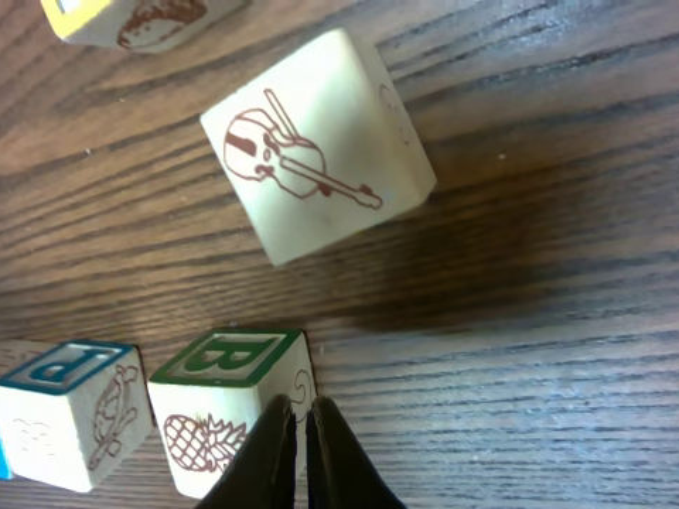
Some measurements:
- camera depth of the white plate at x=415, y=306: can't see any white plate
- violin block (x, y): x=317, y=149
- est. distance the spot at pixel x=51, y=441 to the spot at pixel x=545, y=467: 13 cm
